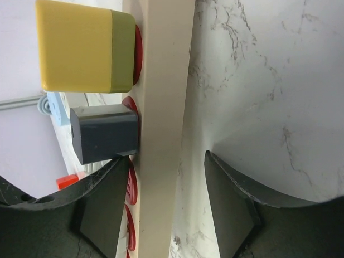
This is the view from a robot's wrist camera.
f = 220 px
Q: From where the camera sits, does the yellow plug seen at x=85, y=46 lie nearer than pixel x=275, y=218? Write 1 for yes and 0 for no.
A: 0
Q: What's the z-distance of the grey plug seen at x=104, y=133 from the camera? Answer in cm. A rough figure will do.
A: Approximately 12 cm.
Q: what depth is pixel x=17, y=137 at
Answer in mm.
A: Approximately 841 mm.
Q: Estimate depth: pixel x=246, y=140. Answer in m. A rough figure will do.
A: Approximately 0.12 m.
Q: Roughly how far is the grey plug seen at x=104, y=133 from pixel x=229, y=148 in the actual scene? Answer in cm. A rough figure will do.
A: Approximately 8 cm.
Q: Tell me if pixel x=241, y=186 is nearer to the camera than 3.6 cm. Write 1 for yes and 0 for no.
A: 0
